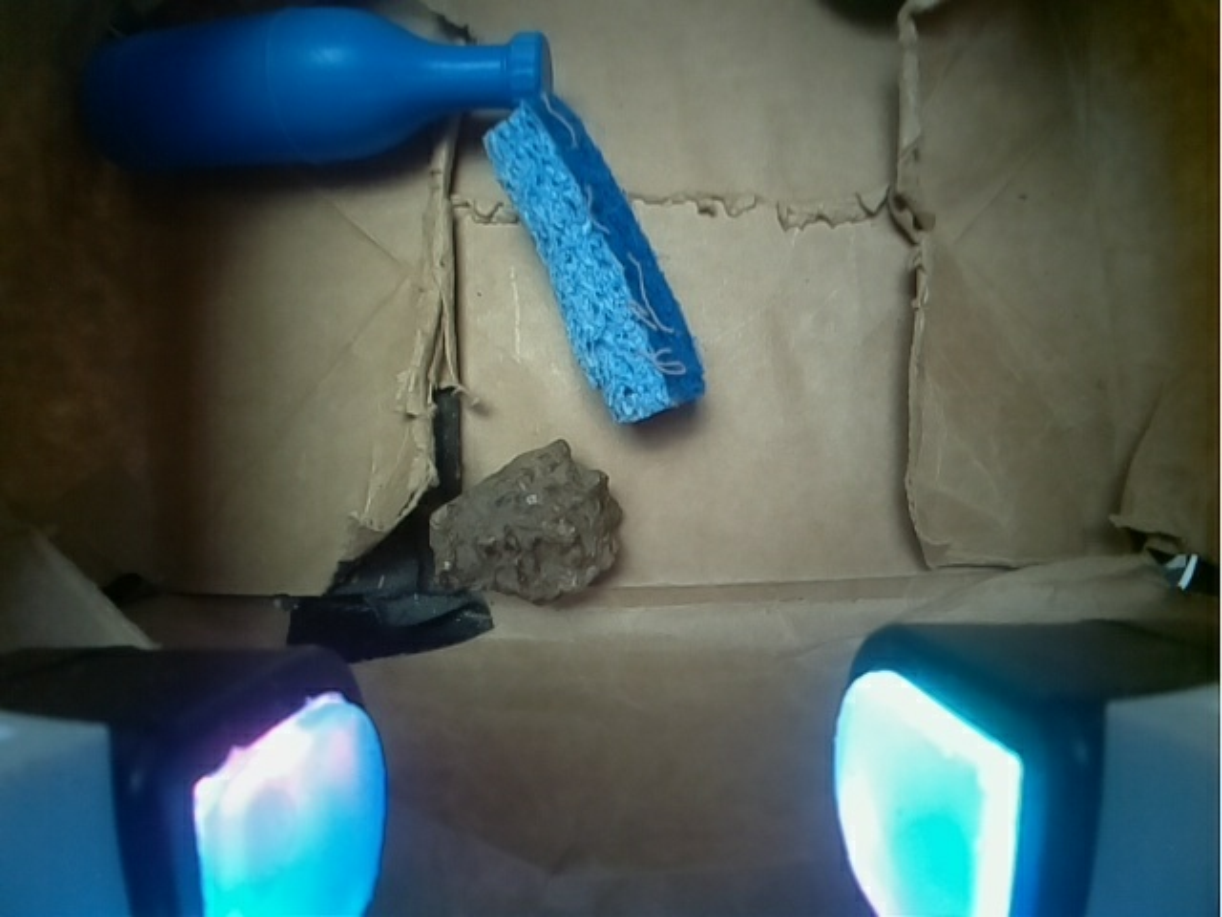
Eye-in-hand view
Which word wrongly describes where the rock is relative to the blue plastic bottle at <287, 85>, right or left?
left
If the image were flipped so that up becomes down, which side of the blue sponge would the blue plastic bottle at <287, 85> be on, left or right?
left
